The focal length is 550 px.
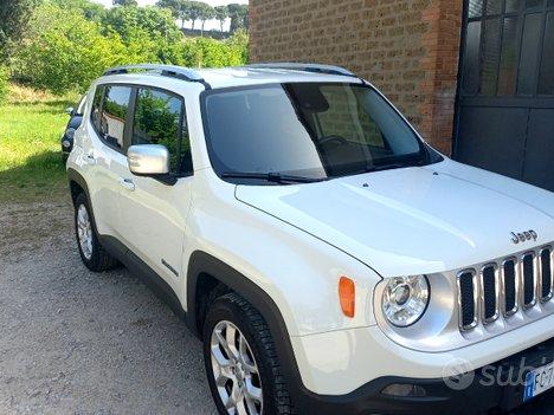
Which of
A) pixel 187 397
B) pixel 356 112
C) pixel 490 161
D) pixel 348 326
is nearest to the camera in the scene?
pixel 348 326

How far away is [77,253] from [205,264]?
3303 millimetres

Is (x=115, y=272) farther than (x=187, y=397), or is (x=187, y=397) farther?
(x=115, y=272)

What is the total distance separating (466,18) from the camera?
6777 mm

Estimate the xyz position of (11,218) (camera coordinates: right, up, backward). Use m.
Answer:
(-3.44, -0.14, -6.97)

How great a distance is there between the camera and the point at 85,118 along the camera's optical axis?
478cm

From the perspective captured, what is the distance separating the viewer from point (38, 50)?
30.1m

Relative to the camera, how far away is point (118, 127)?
4038 millimetres

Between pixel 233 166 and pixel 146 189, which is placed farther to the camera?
pixel 146 189

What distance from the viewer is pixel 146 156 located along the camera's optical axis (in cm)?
289

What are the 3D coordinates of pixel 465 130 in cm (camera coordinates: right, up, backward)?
(239, 98, -709)

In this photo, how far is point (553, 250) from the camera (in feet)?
8.16

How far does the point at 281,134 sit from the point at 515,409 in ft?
5.74

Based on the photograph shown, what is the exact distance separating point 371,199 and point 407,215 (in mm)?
241

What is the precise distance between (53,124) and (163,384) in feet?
54.3

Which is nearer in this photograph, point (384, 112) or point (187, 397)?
point (187, 397)

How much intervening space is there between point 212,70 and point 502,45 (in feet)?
13.9

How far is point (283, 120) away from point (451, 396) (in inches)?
69.8

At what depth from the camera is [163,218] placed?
3.19 metres

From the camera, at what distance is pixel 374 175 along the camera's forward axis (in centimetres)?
298

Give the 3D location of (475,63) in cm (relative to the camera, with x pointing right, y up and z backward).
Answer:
(241, 176, -681)

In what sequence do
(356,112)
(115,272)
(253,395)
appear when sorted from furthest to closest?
(115,272)
(356,112)
(253,395)

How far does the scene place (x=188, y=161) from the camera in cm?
303
